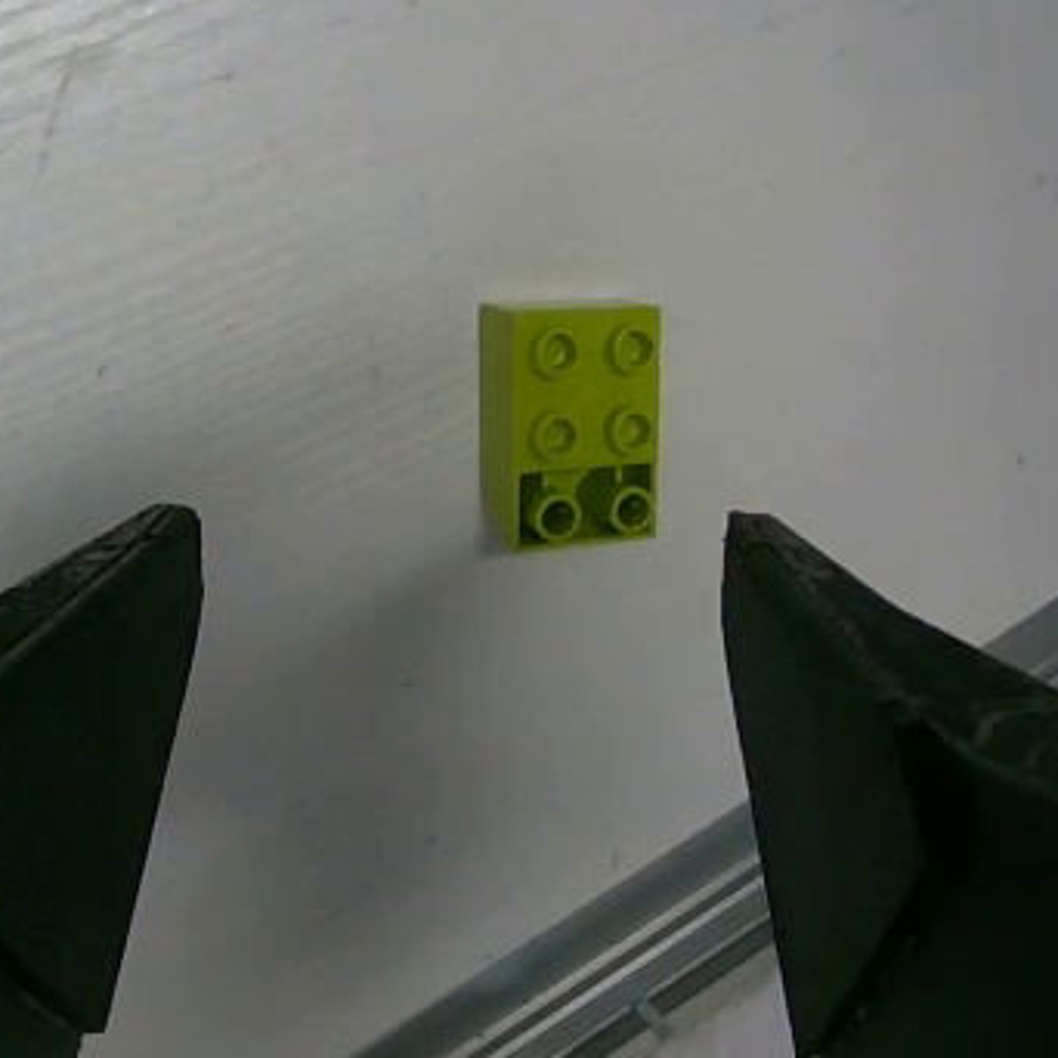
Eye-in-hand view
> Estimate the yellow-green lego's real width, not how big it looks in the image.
I'd put it at 3.5cm.
